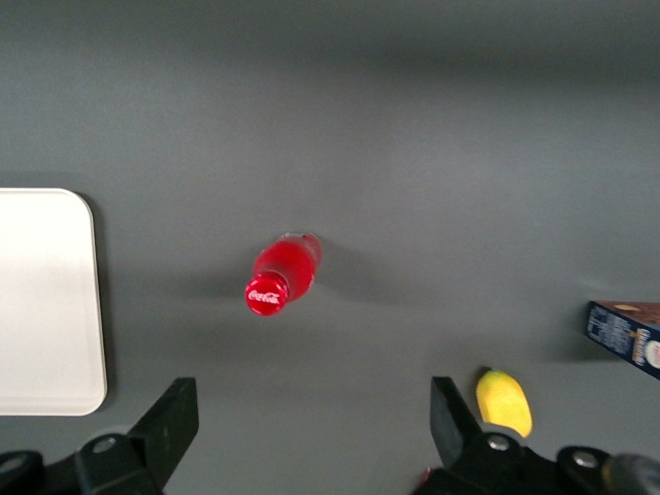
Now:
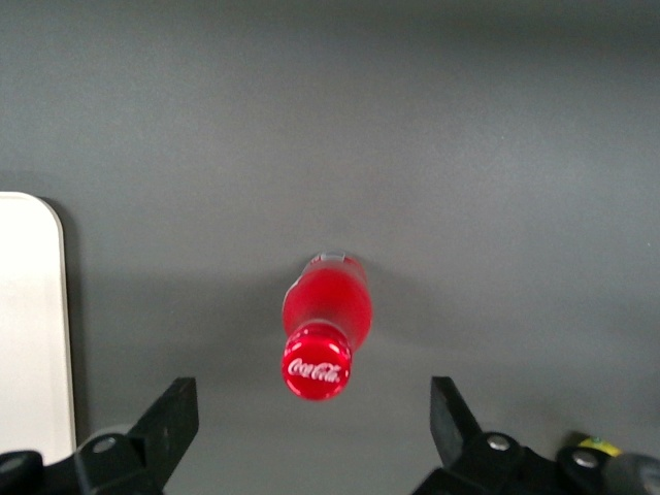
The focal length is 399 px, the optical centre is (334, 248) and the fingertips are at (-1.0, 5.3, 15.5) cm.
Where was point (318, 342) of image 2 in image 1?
[268, 282]
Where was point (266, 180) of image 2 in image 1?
[245, 178]
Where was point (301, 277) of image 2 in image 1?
[267, 247]
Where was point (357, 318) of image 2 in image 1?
[302, 273]
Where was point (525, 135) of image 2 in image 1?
[441, 141]
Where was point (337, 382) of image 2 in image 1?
[277, 304]
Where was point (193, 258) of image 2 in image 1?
[192, 237]
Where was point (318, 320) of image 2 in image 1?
[269, 270]
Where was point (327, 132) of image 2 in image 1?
[291, 140]
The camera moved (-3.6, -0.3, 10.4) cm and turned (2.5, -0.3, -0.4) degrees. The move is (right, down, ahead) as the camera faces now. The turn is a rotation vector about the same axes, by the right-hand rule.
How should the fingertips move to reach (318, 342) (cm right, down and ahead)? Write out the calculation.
Match in image 1: (268, 282)
Lens distortion: small
Without the rotation = (268, 282) rotated by (-2.5, 0.3, 0.4) degrees = (270, 299)
Shift in x = 270 - 318 = -48 px
Pixels from centre = 270 - 334 = -64 px
Depth = (focal length * move right - pixels from centre * move ahead) / shift = (399 * (-3.6) - (-64) * 10.4) / (-48) = (-1436.4 - (-665.6)) / (-48) = -770.8 / (-48) = 16.1 cm
Right of the camera = (x - centre x) * depth / focal length = (318 - 334) * 16.1 / 399 = -0.6 cm
Down from the camera = (y - centre y) * depth / focal length = (342 - 248) * 16.1 / 399 = 3.8 cm
From the fingertips = (right, down, depth) - fingertips = (-0.6, 3.8, 16.1) - (-1.0, 5.3, 15.5) = (0.4, -1.5, 0.6) cm
Between the fingers? maybe
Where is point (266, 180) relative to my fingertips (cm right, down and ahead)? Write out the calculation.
Match in image 1: (245, 178)
Lens distortion: small
Without the rotation = (245, 178) rotated by (-2.5, 0.3, 0.4) degrees = (248, 195)
Shift in x = 248 - 266 = -18 px
Pixels from centre = 248 - 334 = -86 px
Depth = (focal length * move right - pixels from centre * move ahead) / shift = (399 * (-3.6) - (-86) * 10.4) / (-18) = (-1436.4 - (-894.4)) / (-18) = -542 / (-18) = 30.1 cm
Right of the camera = (x - centre x) * depth / focal length = (266 - 334) * 30.1 / 399 = -5.1 cm
Down from the camera = (y - centre y) * depth / focal length = (180 - 248) * 30.1 / 399 = -5.1 cm
From the fingertips = (right, down, depth) - fingertips = (-5.1, -5.1, 30.1) - (-1.0, 5.3, 15.5) = (-4.1, -10.4, 14.6) cm
Between the fingers? no
